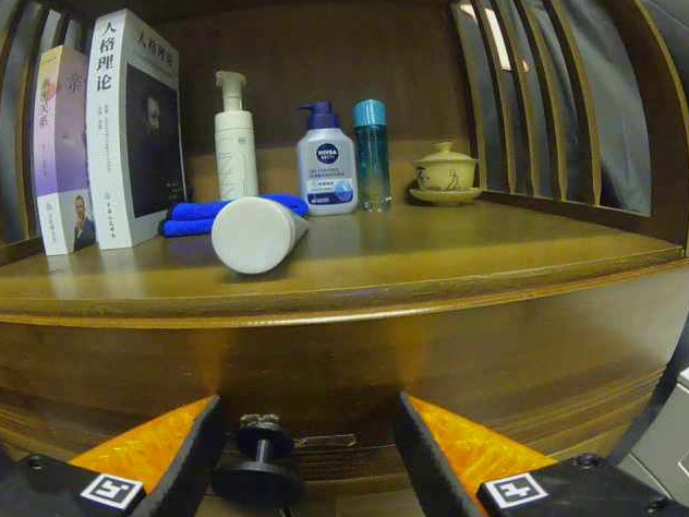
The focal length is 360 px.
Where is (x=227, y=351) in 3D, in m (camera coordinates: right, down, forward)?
(-0.045, 0.041, 0.128)

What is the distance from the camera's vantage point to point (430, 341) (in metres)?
0.13

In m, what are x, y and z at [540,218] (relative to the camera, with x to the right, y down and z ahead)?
(0.176, -0.041, 0.284)

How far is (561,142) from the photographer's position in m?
0.29

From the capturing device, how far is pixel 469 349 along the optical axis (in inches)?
5.40

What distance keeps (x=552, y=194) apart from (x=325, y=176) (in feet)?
0.79

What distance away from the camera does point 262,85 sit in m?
0.43

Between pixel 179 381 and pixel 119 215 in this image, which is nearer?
pixel 179 381

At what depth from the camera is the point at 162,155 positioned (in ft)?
1.12

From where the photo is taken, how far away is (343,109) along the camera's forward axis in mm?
451

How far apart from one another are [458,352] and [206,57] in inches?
20.44

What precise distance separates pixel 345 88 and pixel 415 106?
10.4 cm

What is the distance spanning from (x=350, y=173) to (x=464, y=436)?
31.7 centimetres

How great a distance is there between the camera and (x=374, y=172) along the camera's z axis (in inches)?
14.95

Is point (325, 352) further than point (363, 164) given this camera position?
No

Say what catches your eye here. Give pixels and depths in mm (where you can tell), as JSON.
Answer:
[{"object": "folded blue cloth", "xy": [205, 216], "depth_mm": 309}, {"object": "drawer knob", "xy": [258, 466]}, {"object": "white pump bottle", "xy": [236, 141], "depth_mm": 353}, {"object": "slim blue bottle", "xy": [371, 153], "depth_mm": 372}, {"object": "lidded teacup", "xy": [446, 173], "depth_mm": 389}, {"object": "white tube", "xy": [256, 233], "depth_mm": 160}]

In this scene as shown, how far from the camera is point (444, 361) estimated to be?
0.14 m

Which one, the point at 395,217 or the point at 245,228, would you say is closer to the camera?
the point at 245,228
